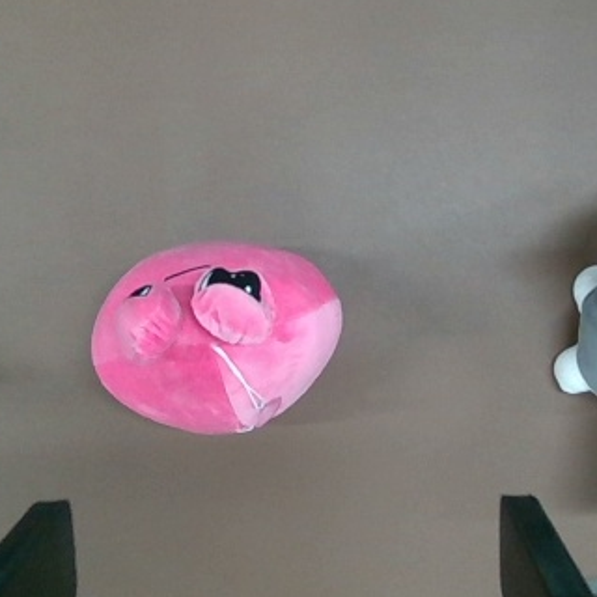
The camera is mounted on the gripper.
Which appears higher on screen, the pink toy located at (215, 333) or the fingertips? The pink toy located at (215, 333)
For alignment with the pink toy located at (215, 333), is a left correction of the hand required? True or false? True
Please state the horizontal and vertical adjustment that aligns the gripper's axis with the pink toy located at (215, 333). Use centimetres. Left by 6.3 centimetres / down by 2.9 centimetres
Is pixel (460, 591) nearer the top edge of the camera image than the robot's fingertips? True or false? False
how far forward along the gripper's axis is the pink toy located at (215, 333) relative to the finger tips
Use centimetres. 29.8 centimetres
